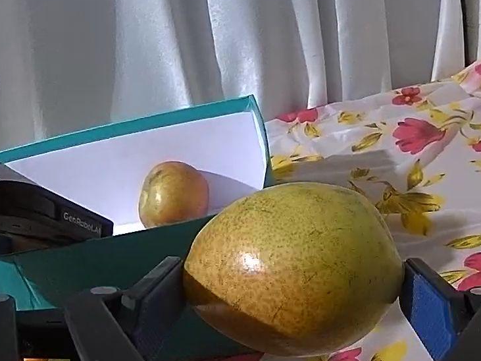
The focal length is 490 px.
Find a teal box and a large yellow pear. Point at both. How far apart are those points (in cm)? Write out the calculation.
Teal box: pixel (100, 167), depth ≈ 45.8 cm
Large yellow pear: pixel (297, 269), depth ≈ 11.2 cm
Offset in the image plane ≈ 18.8 cm
Depth offset = 45.8 - 11.2 = 34.6 cm
Distance = √(offset in the image plane² + depth offset²) = √(18.8² + 34.6²) = 39.4 cm
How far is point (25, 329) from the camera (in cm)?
8.0
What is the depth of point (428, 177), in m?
0.475
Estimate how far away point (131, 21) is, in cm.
56.0
